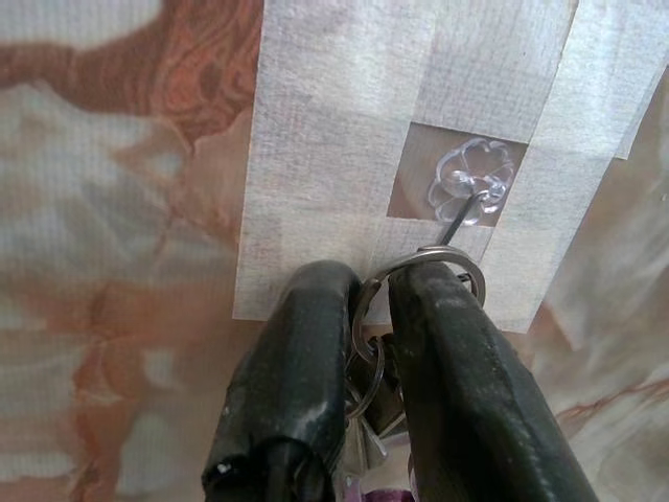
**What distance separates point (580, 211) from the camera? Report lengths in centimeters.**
12 cm

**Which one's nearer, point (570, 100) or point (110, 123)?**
Point (110, 123)

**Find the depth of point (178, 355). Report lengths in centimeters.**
11 cm

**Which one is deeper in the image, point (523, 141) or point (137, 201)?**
Point (523, 141)

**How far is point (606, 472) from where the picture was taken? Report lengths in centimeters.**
26 cm

